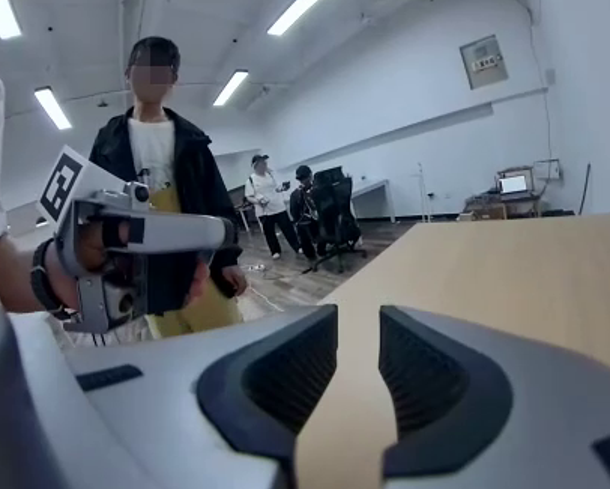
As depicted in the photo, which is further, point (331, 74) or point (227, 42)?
point (331, 74)

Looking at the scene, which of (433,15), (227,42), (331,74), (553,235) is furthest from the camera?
(331,74)

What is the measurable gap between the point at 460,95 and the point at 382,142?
138.5cm

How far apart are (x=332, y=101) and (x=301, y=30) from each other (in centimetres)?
127.4

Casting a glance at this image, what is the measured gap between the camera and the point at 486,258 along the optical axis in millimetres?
526

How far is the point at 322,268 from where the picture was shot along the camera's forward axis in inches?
110.15

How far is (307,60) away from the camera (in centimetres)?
319.8

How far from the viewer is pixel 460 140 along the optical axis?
7.061ft

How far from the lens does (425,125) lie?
2.426 metres

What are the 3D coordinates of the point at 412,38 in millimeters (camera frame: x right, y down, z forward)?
(1260, -2598, 1880)

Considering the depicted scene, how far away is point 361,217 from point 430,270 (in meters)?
3.650

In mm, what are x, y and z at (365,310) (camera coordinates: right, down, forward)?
(148, 171, 558)

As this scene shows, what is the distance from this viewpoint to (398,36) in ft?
6.537

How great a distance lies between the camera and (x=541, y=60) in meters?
0.952

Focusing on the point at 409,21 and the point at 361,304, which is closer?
the point at 361,304

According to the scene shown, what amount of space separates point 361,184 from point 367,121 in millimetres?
1035

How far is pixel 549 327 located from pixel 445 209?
9.898 feet

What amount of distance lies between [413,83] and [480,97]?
2.962 feet

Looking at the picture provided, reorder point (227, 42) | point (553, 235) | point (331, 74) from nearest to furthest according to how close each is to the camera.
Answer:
point (553, 235), point (227, 42), point (331, 74)

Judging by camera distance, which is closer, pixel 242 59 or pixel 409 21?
pixel 409 21

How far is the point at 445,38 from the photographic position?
1597mm

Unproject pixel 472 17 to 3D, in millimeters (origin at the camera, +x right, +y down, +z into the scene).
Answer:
(1751, -2481, 1230)

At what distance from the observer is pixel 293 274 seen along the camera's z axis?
2894 millimetres
